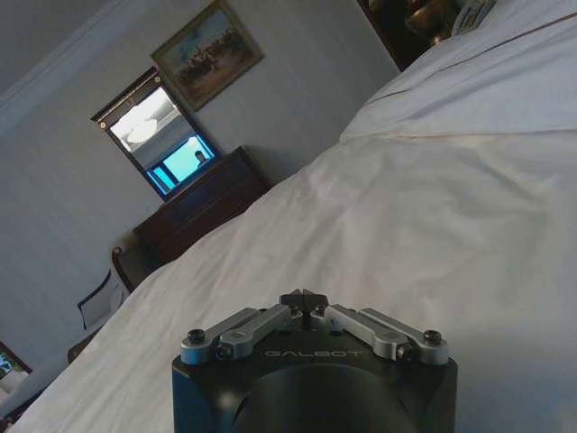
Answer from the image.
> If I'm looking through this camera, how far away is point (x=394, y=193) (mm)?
499
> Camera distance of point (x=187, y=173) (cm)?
323.3
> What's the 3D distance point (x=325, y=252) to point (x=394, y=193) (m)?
0.128
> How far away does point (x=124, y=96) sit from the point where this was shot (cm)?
305.6
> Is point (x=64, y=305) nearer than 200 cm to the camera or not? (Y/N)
N
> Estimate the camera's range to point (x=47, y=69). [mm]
2943
